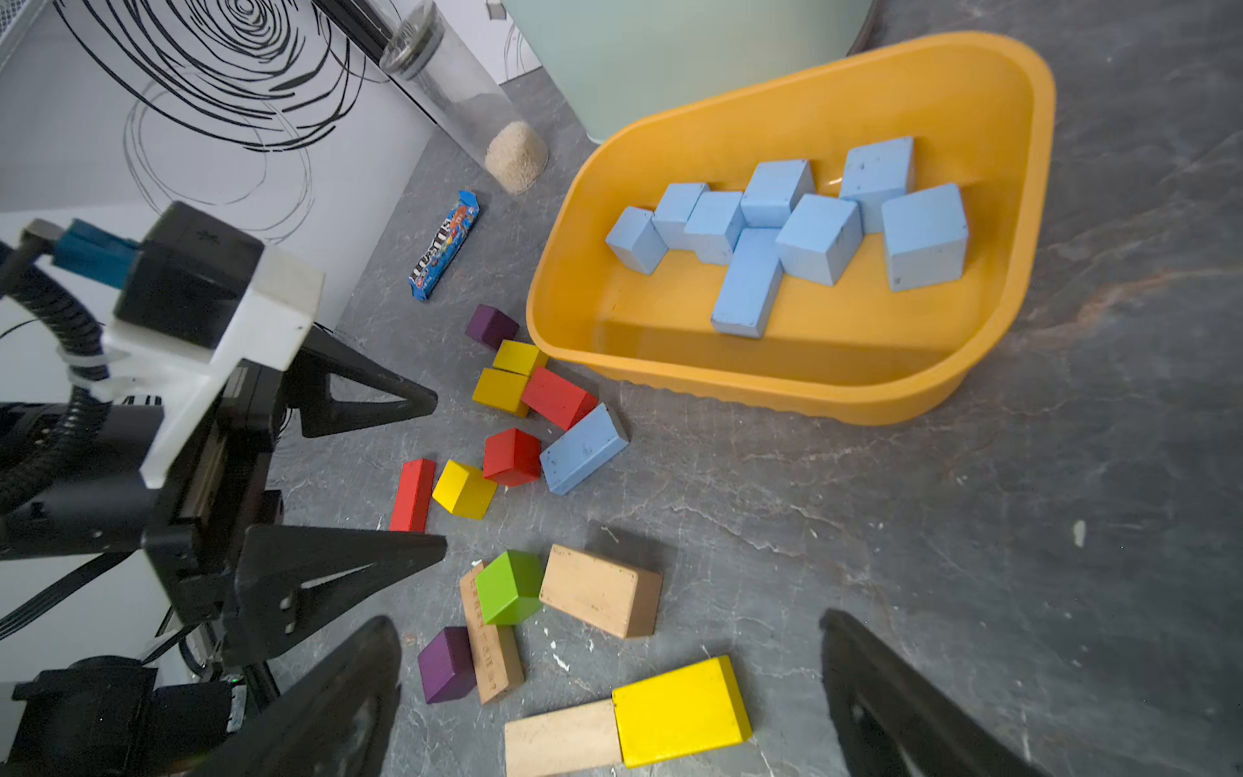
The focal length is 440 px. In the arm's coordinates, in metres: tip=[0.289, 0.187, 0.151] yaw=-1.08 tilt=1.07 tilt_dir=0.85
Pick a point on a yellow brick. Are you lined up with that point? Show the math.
Yellow brick: pixel (680, 713)
Going straight down, the gripper lands at: (777, 638)
Offset right in the image ≈ -0.045 m
Offset up in the image ≈ -0.029 m
Image right, in the arm's axes = (cos(yaw), sin(yaw)) = (cos(-1.08), sin(-1.08)) = (0.471, -0.882)
Image up, in the arm's axes = (-sin(yaw), cos(yaw)) = (0.882, 0.471)
Move = offset right · image right + offset up · image up = -0.045 · (0.471, -0.882) + (-0.029) · (0.882, 0.471) = (-0.047, 0.026) m
Goal = tip + move = (0.289, 0.187) + (-0.047, 0.026) = (0.242, 0.213) m
Distance to move = √((-0.047)² + 0.026²) = 0.054 m
Lined up (within 0.02 m)? 0.054 ≥ 0.02, so no
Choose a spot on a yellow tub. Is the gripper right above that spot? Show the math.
Yellow tub: pixel (865, 354)
Going straight down, the gripper lands at: (777, 638)
Offset right in the image ≈ 0.066 m
Offset up in the image ≈ 0.118 m
Image right, in the arm's axes = (cos(yaw), sin(yaw)) = (cos(-1.08), sin(-1.08)) = (0.471, -0.882)
Image up, in the arm's axes = (-sin(yaw), cos(yaw)) = (0.882, 0.471)
Move = offset right · image right + offset up · image up = 0.066 · (0.471, -0.882) + 0.118 · (0.882, 0.471) = (0.135, -0.003) m
Goal = tip + move = (0.289, 0.187) + (0.135, -0.003) = (0.424, 0.184) m
Distance to move = √(0.135² + (-0.003)²) = 0.135 m
Lined up (within 0.02 m)? 0.135 ≥ 0.02, so no
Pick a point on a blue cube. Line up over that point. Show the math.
Blue cube: pixel (779, 184)
Going straight down, the gripper lands at: (777, 638)
Offset right in the image ≈ 0.048 m
Offset up in the image ≈ 0.213 m
Image right, in the arm's axes = (cos(yaw), sin(yaw)) = (cos(-1.08), sin(-1.08)) = (0.471, -0.882)
Image up, in the arm's axes = (-sin(yaw), cos(yaw)) = (0.882, 0.471)
Move = offset right · image right + offset up · image up = 0.048 · (0.471, -0.882) + 0.213 · (0.882, 0.471) = (0.210, 0.058) m
Goal = tip + move = (0.289, 0.187) + (0.210, 0.058) = (0.499, 0.245) m
Distance to move = √(0.210² + 0.058²) = 0.218 m
Already lined up (within 0.02 m)? 0.218 ≥ 0.02, so no
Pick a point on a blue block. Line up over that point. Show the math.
Blue block: pixel (926, 217)
Going straight down, the gripper lands at: (777, 638)
Offset right in the image ≈ 0.103 m
Offset up in the image ≈ 0.157 m
Image right, in the arm's axes = (cos(yaw), sin(yaw)) = (cos(-1.08), sin(-1.08)) = (0.471, -0.882)
Image up, in the arm's axes = (-sin(yaw), cos(yaw)) = (0.882, 0.471)
Move = offset right · image right + offset up · image up = 0.103 · (0.471, -0.882) + 0.157 · (0.882, 0.471) = (0.187, -0.017) m
Goal = tip + move = (0.289, 0.187) + (0.187, -0.017) = (0.476, 0.170) m
Distance to move = √(0.187² + (-0.017)²) = 0.188 m
Already lined up (within 0.02 m)? 0.188 ≥ 0.02, so no
